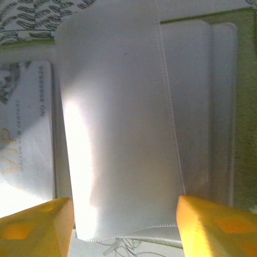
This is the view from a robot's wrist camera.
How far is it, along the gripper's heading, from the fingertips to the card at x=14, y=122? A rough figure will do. 0.04 m
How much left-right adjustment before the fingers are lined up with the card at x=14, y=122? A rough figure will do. 0.06 m left
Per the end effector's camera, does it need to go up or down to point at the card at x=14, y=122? Up
